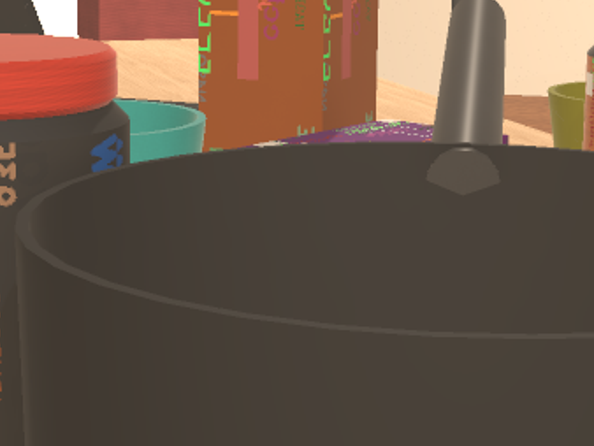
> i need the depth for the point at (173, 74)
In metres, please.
1.508 m.
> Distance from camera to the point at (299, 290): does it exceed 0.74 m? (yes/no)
No.
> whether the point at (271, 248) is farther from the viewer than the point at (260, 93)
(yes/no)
No.
